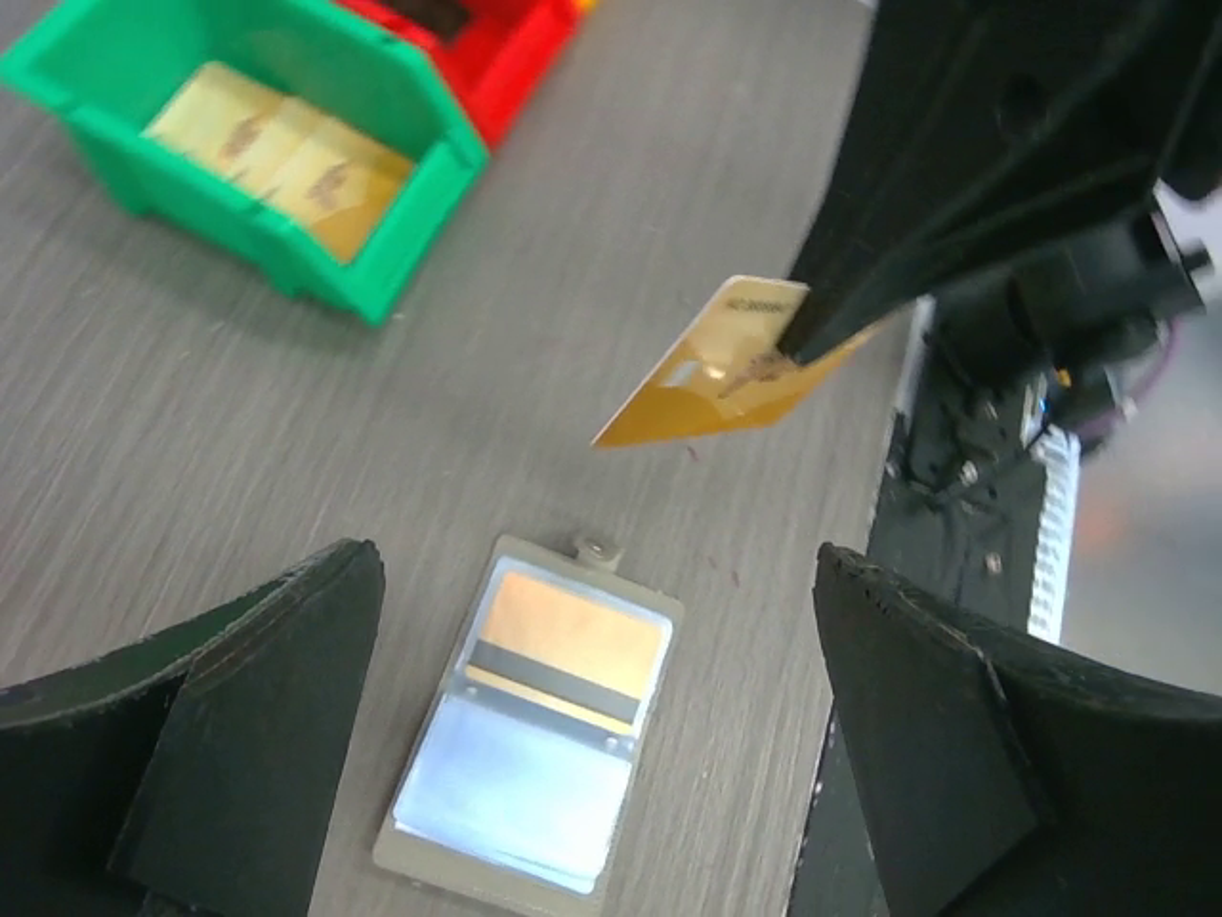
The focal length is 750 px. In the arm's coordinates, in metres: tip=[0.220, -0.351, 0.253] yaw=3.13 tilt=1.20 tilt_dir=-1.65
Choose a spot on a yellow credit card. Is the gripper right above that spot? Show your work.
Yellow credit card: at (736, 365)
Where the gripper would land: (518, 646)
Error right in the image: about 0.033 m
Error up in the image: about 0.047 m
Image right, in the arm's axes = (cos(yaw), sin(yaw)) = (cos(3.13), sin(3.13)) = (-1.000, 0.012)
Image up, in the arm's axes = (-sin(yaw), cos(yaw)) = (-0.012, -1.000)
Move = error right * image right + error up * image up = 0.033 * (-1.000, 0.012) + 0.047 * (-0.012, -1.000) = (-0.034, -0.047) m
New position = tip + move = (0.220, -0.351) + (-0.034, -0.047) = (0.186, -0.398) m
Distance to move = sqrt((-0.034)^2 + (-0.047)^2) = 0.058 m
Lined up (within 0.02 m)? 0.058 >= 0.02, so no
